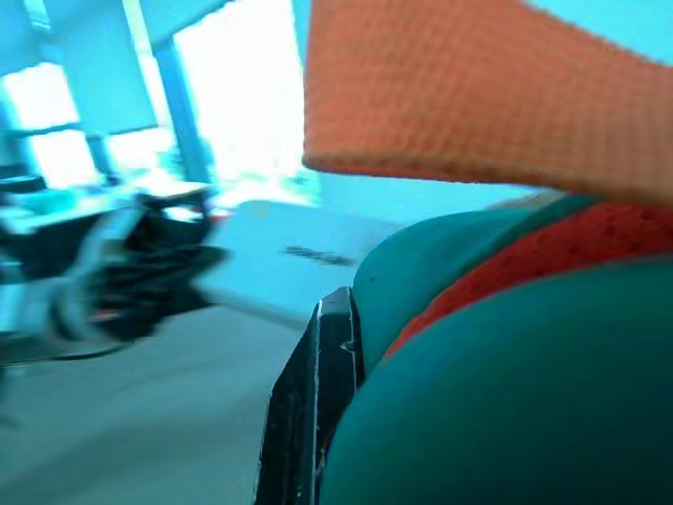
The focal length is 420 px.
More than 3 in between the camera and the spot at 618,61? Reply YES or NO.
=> NO.
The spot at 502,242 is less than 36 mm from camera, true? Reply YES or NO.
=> NO.
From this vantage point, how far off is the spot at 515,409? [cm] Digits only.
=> 5
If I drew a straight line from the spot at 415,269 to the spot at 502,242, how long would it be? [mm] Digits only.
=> 19
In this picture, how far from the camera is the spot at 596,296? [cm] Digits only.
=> 5
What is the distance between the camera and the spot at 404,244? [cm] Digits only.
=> 10
